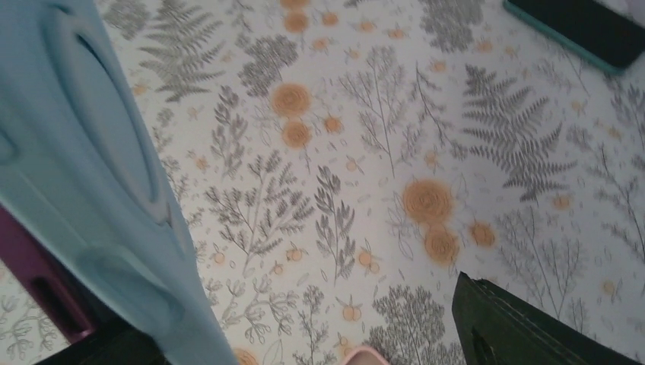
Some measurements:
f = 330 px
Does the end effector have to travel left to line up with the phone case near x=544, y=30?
No.
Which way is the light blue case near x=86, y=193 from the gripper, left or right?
Left.
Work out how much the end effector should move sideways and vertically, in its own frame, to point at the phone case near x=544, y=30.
Right 9.2 inches, up 2.9 inches.
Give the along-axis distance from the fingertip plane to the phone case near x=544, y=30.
Around 13.0 inches.
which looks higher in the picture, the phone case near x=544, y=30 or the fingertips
The phone case near x=544, y=30.
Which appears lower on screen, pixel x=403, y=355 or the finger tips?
Pixel x=403, y=355.
